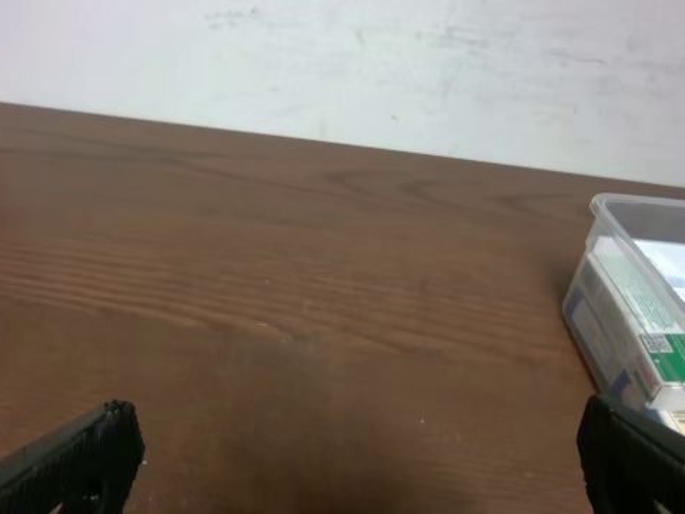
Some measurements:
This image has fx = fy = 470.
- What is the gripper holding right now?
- The gripper isn't holding anything.
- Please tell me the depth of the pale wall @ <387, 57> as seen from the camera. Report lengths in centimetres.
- Looks like 54.8 centimeters.
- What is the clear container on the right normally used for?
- It is normally used for storing and keeping small items together.
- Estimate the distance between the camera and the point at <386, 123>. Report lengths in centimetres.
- That's 59.5 centimeters.
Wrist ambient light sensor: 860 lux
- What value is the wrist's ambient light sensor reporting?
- The ambient light sensor is reporting 860 lux.
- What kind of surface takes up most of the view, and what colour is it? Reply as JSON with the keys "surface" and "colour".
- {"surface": "wood-grain surface", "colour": "brown"}
